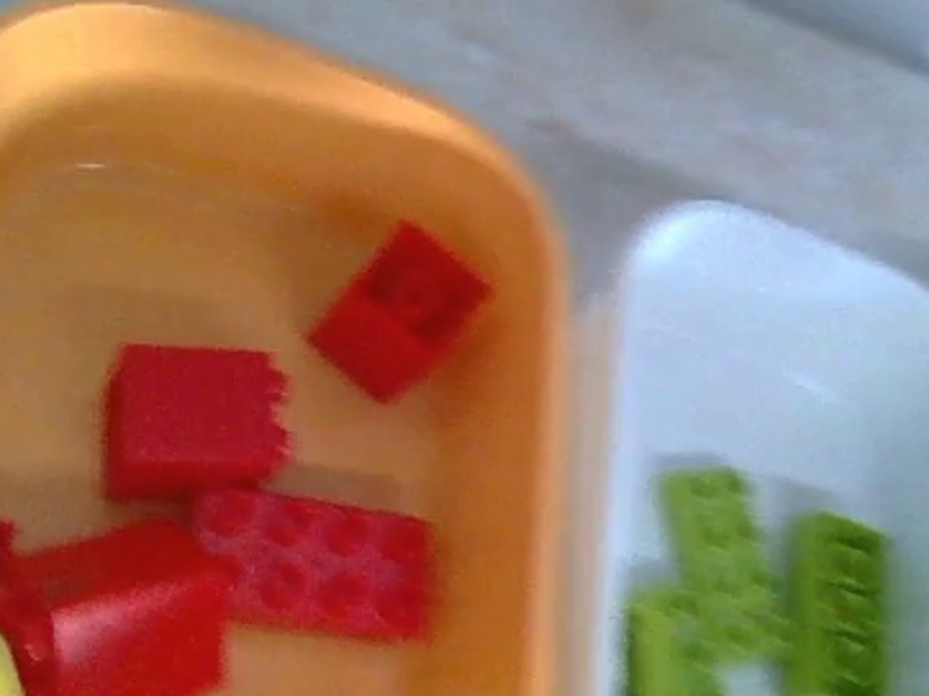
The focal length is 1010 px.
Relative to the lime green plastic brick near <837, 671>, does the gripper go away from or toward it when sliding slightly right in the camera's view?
Toward
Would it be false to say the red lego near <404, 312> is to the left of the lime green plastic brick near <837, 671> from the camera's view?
No
